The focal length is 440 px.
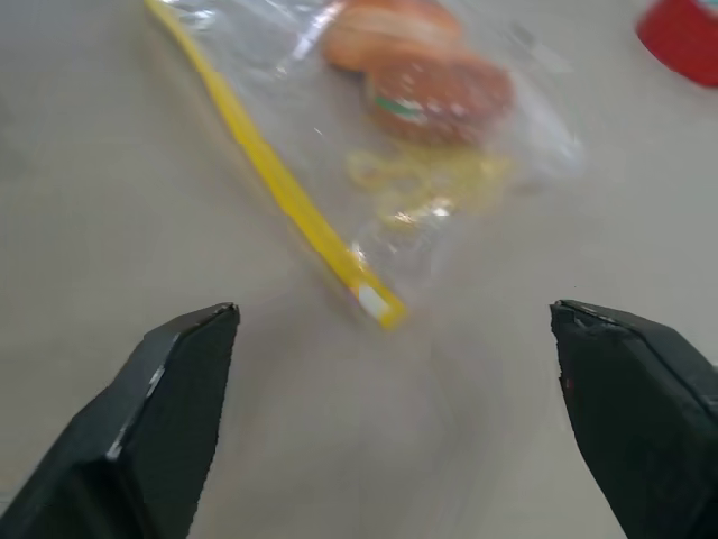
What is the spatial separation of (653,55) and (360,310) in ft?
1.506

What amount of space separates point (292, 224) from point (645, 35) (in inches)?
18.23

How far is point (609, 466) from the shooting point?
2.88 inches

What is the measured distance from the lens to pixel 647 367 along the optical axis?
65 mm

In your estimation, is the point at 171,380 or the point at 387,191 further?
the point at 387,191

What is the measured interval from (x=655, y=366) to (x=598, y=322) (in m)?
0.016

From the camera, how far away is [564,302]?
0.314 feet

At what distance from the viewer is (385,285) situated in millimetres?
173

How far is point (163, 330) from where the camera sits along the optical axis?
0.248 feet

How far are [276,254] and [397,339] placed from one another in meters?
0.055

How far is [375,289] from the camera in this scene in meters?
0.170

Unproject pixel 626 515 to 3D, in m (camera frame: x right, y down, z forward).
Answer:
(0.043, 0.039, 0.069)

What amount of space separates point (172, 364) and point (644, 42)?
546mm

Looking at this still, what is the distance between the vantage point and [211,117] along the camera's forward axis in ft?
0.642

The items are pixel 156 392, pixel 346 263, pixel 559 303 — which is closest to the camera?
pixel 156 392

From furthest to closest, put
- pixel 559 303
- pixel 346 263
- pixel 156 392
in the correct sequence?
1. pixel 346 263
2. pixel 559 303
3. pixel 156 392

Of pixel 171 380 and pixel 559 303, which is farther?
pixel 559 303

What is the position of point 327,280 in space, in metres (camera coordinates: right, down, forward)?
(-0.009, 0.004, 0.168)

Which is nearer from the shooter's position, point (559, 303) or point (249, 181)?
point (559, 303)

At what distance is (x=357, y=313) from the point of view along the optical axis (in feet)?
0.534

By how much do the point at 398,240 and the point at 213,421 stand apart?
0.398 ft

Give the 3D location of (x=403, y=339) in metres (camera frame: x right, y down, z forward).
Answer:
(0.019, 0.025, 0.161)

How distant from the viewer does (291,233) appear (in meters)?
0.175
